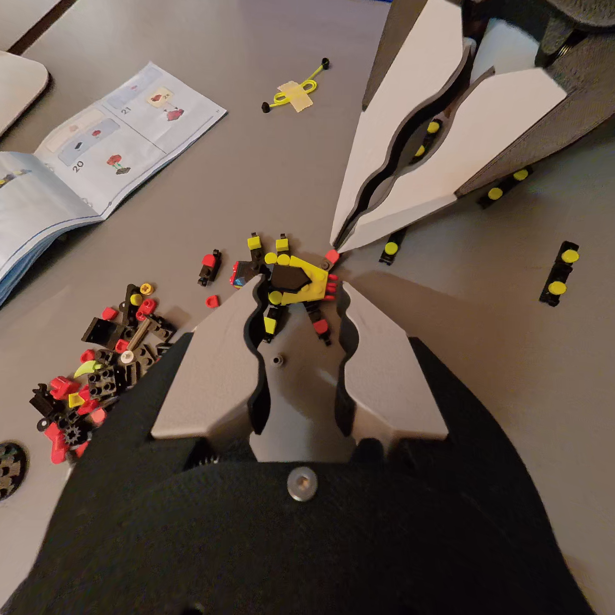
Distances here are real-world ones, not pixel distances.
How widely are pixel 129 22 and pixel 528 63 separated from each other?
0.363 metres

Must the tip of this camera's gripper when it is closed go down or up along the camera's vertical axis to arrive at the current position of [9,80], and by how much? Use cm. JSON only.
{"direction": "up", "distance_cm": 19.8}

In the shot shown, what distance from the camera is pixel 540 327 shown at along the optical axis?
0.156 m

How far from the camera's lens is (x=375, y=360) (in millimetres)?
83

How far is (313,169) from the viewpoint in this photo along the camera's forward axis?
0.199 metres

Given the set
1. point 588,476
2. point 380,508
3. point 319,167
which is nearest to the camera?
point 380,508

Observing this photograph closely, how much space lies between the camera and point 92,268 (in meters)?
0.187

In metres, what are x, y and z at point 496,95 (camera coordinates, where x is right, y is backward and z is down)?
(0.069, -0.094, -0.078)

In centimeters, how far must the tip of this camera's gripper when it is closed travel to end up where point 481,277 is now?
11.4

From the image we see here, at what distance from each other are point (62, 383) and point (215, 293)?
0.342 feet

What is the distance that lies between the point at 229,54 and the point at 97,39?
5.53 inches

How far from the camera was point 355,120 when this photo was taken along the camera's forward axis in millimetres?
209

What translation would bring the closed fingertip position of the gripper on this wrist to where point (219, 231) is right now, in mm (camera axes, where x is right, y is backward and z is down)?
(-65, -36, -41)

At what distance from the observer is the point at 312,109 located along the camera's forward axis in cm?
21.5

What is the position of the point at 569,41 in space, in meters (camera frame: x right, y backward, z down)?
(0.087, -0.086, -0.088)

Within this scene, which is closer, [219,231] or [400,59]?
[400,59]

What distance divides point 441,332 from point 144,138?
27.4cm

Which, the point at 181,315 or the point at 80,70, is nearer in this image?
the point at 181,315

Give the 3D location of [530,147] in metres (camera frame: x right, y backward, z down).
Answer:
(0.081, -0.094, -0.058)

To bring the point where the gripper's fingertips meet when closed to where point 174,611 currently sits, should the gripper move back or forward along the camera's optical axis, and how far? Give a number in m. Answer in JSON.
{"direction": "back", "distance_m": 0.116}

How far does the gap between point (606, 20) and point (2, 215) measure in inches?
12.57

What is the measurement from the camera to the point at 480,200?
0.584ft

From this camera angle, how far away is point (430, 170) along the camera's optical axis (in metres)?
0.112

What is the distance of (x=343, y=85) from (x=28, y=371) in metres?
0.318

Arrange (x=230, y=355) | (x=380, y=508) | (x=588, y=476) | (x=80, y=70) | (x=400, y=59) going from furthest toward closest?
(x=80, y=70) > (x=588, y=476) > (x=400, y=59) > (x=230, y=355) > (x=380, y=508)

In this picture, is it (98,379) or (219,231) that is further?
(219,231)

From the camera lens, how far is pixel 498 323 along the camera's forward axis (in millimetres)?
159
